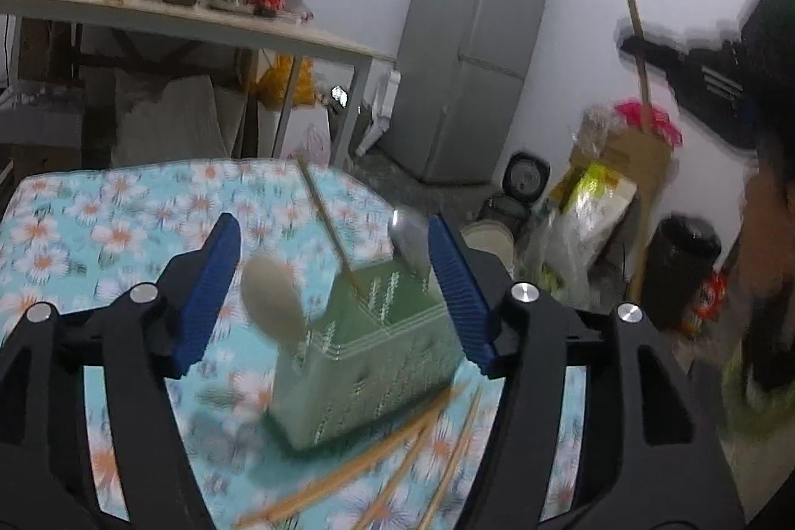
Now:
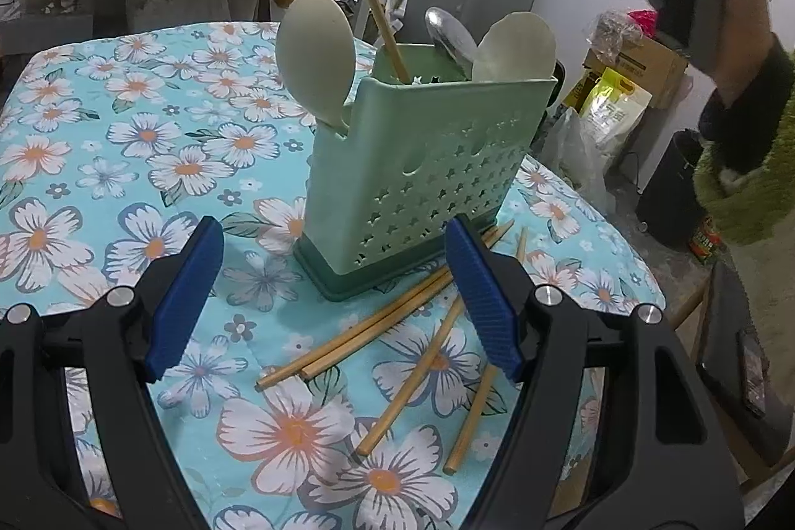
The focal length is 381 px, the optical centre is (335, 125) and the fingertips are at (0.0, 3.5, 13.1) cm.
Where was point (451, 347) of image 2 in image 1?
[394, 501]
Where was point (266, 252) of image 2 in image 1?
[238, 421]
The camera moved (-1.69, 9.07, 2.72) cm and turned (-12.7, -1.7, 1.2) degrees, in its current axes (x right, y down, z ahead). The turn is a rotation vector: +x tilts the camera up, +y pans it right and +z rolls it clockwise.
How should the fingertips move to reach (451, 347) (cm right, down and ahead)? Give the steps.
In image 1: (394, 501)
Lens distortion: too large to triangulate
Estimated depth ≈ 19.6 cm
Right of the camera ≈ 7.1 cm
Down from the camera ≈ 13.5 cm
From the fingertips = (right, down, depth) - fingertips = (7.1, 13.5, 19.6) - (0.0, 3.5, 13.1) = (7.1, 10.0, 6.5) cm
Between the fingers? no
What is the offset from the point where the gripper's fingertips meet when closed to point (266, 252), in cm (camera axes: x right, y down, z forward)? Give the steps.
In image 1: (238, 421)
Lens distortion: too large to triangulate
Estimated depth ≈ 23.9 cm
Right of the camera ≈ -4.6 cm
Down from the camera ≈ 8.4 cm
From the fingertips = (right, down, depth) - fingertips = (-4.6, 8.4, 23.9) - (0.0, 3.5, 13.1) = (-4.6, 4.9, 10.8) cm
Between the fingers? no
